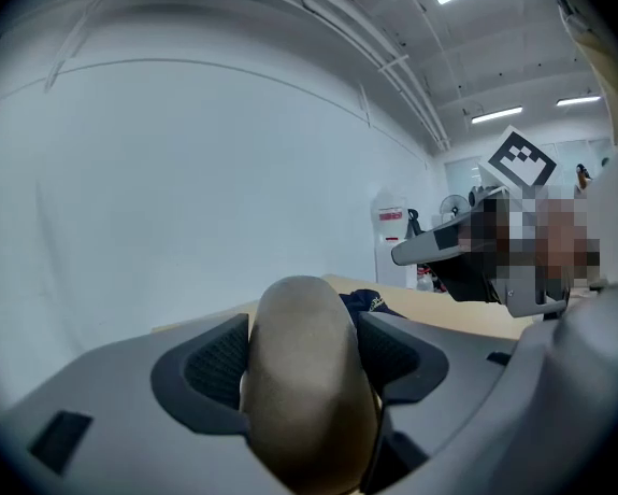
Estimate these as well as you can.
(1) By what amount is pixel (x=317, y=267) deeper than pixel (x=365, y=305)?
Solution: 59.4 cm
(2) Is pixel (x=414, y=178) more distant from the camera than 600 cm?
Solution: Nope
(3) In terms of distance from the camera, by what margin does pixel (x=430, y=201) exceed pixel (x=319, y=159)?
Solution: 217.6 cm
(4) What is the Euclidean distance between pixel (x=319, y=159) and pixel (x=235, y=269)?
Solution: 93.9 cm
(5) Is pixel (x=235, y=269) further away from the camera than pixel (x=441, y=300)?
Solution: Yep
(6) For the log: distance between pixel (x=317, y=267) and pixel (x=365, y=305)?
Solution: 61.0 cm
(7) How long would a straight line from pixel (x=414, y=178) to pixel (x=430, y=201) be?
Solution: 124.5 cm
